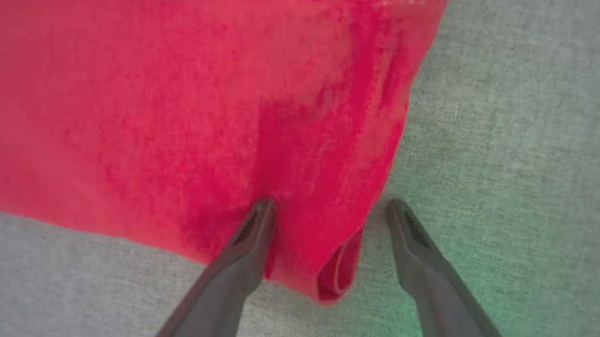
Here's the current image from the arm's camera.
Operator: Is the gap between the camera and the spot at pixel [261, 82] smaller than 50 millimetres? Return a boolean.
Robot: False
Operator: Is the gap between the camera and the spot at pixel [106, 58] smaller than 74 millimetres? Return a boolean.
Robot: False
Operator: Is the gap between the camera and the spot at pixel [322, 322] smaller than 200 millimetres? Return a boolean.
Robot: True
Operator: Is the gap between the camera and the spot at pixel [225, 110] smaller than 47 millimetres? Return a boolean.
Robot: False
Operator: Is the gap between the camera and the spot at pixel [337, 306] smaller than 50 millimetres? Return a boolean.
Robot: False
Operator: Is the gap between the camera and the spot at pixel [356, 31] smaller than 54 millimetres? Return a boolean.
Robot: False
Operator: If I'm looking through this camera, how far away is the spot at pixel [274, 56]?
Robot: Approximately 96 millimetres
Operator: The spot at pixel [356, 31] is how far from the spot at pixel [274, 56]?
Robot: Approximately 28 millimetres
